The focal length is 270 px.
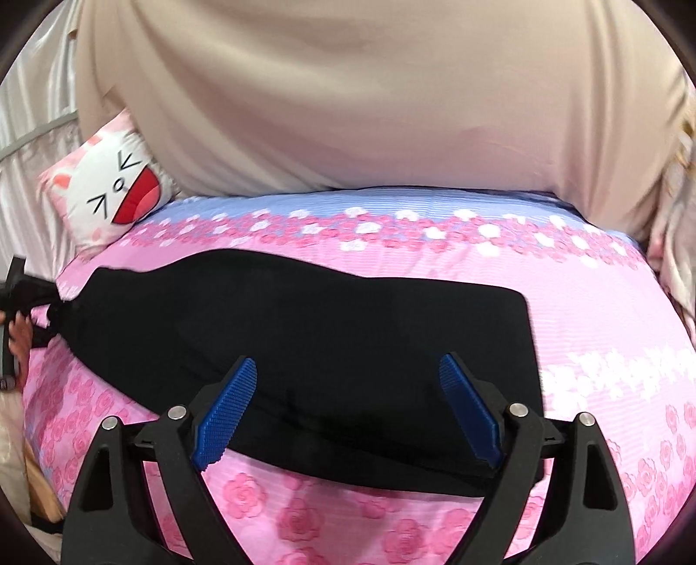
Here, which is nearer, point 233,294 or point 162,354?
point 162,354

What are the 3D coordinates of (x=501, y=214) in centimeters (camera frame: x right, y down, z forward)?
(27.1, -12.4, 40.4)

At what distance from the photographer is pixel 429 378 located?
8.10 inches

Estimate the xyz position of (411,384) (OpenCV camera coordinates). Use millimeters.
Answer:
(53, 80, 204)

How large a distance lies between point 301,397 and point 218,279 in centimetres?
19.3

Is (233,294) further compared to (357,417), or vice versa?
(233,294)

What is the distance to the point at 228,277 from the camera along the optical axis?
314 mm

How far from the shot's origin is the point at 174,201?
642 millimetres

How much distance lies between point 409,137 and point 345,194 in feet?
0.658

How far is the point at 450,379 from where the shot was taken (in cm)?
10.4

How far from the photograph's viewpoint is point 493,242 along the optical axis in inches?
13.72

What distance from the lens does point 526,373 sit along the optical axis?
0.186 metres

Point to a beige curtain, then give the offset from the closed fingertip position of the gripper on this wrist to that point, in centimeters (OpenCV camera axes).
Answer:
(370, 108), offset (3.6, -31.1, 22.4)

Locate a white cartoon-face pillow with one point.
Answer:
(108,195)

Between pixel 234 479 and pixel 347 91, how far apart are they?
49.0 centimetres

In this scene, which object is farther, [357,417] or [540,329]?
[540,329]

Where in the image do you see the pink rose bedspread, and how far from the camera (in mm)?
(330,512), 132 mm

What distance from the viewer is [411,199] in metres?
0.490

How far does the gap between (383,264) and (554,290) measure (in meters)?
0.235

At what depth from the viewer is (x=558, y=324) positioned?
22.0 cm
